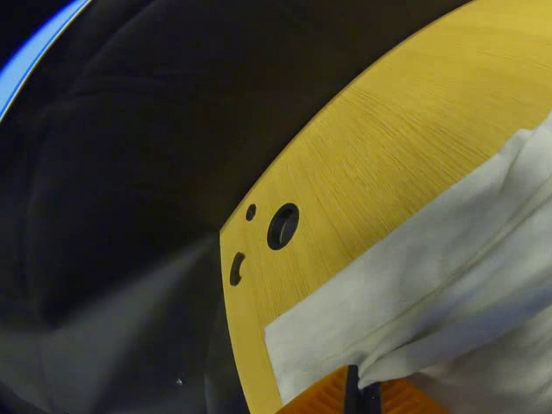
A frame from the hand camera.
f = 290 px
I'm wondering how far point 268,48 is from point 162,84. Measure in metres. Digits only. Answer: 0.109
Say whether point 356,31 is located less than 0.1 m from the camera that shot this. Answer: No.
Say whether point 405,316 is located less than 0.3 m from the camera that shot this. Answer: Yes.
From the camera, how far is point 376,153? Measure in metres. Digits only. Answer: 0.229
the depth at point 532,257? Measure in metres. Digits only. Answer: 0.082
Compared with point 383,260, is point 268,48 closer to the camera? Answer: No.
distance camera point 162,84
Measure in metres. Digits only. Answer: 0.238
